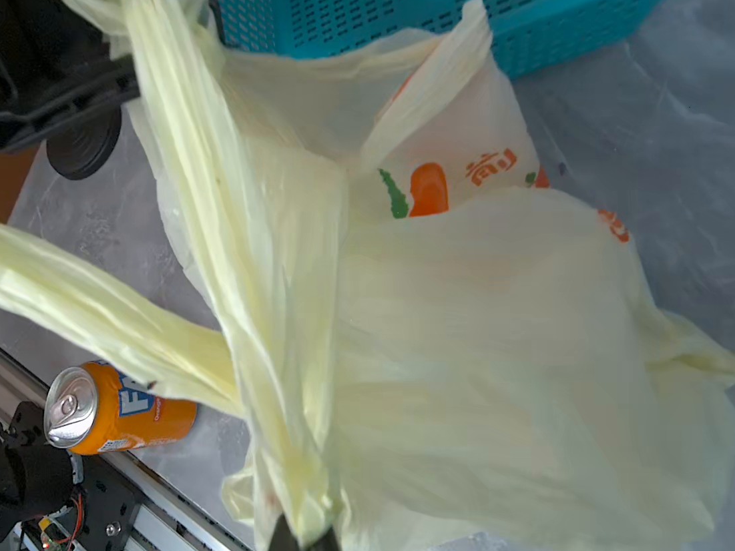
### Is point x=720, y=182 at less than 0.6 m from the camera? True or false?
True

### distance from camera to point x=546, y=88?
0.380 m, roughly.

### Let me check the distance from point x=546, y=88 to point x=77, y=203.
Straight line: 0.514 m.

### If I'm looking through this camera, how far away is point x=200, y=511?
Point x=200, y=511 sits about 0.392 m away.

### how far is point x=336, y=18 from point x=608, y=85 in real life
~0.251 m

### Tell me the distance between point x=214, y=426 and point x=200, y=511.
I'd say 0.075 m.

